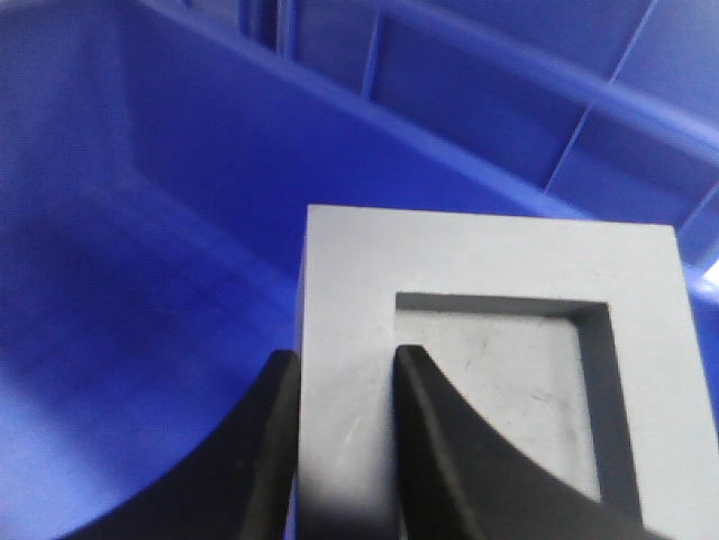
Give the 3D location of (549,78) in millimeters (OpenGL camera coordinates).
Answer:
(154, 128, -429)

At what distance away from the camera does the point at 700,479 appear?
10.0 centimetres

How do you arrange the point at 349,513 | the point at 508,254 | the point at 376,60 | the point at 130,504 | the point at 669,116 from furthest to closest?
the point at 376,60 > the point at 669,116 > the point at 508,254 > the point at 349,513 > the point at 130,504

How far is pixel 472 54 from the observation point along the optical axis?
0.467 m

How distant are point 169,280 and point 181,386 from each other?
3.48 inches

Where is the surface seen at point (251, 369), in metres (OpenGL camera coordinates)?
(-0.062, -0.080, -0.359)

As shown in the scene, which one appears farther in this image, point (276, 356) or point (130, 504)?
point (276, 356)

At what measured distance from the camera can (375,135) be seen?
327 millimetres

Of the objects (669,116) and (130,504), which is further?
(669,116)

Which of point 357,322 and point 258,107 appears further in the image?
point 258,107

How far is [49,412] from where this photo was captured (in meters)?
0.322

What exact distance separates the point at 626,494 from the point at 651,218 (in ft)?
1.211

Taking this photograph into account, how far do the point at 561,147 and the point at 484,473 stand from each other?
1.414ft

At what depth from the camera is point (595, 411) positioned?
11.1cm

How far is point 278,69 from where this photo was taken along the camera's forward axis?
0.352 metres

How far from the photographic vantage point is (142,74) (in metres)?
0.415

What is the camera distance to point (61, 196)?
1.379 feet

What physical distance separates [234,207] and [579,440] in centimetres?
36.1

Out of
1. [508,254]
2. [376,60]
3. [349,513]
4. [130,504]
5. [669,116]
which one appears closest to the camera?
[130,504]

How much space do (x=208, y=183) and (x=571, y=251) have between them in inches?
14.47

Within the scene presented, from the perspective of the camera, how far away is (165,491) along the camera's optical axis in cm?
6.8

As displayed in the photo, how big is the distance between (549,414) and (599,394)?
0.41 inches

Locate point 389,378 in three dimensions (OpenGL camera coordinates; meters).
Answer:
(0.008, -0.026, -0.108)
